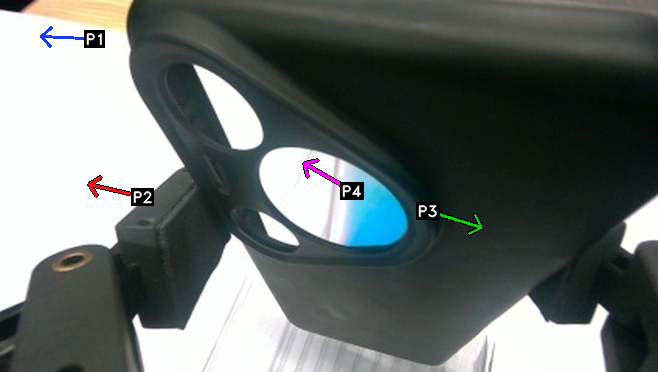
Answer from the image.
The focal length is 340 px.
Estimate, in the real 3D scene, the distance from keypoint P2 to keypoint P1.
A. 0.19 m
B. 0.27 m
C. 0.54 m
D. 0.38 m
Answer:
B
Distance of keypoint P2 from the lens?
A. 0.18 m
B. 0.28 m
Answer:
B
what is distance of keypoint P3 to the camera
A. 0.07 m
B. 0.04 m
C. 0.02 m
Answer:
A
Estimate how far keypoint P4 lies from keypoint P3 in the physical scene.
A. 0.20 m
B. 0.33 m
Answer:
A
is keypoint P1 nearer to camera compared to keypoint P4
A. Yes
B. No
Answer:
B
